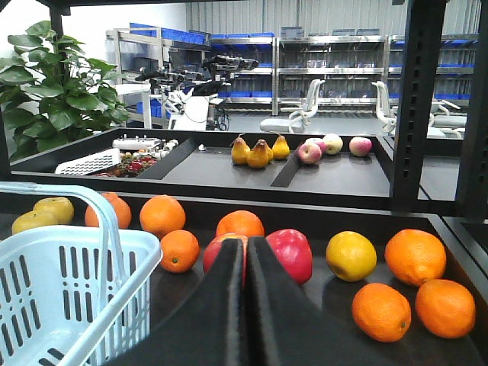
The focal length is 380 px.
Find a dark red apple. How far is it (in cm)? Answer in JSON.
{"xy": [290, 245], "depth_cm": 59.4}
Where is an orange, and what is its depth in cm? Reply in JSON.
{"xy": [382, 313], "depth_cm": 48.3}
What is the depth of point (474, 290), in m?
0.516
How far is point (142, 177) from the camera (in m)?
1.098
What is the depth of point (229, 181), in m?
1.181
